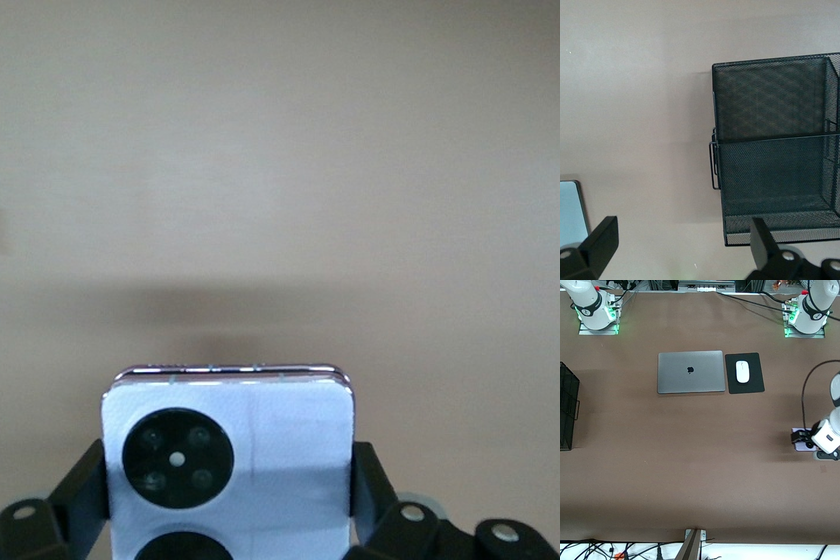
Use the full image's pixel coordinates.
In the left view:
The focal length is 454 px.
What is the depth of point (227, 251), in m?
0.309
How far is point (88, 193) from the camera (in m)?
0.292
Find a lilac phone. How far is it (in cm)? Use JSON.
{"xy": [230, 461], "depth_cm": 13.1}
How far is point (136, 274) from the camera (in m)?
0.302
